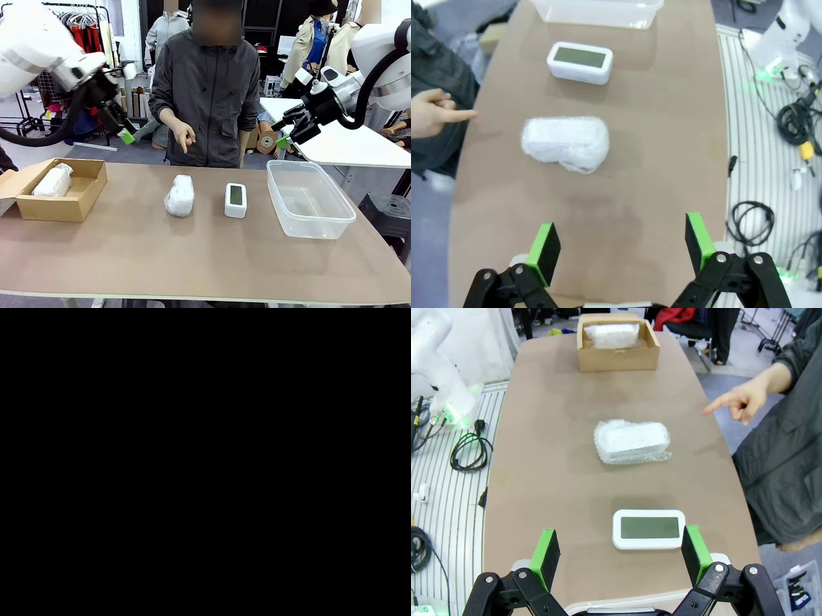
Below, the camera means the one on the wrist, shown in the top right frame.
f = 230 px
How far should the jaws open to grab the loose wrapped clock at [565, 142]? 8.9 cm, roughly.
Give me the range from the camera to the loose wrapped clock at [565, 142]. It's roughly 38.1 cm from the lens.
